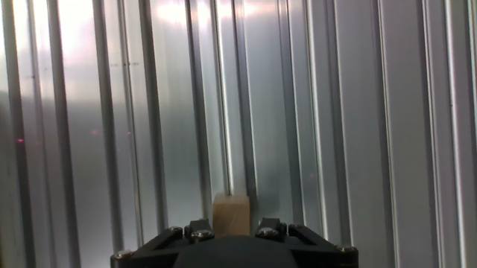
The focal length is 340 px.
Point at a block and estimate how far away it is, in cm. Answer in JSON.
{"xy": [231, 216], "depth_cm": 26.9}
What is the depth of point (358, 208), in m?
0.296
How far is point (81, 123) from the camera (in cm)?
29.6
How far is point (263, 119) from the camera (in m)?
0.294
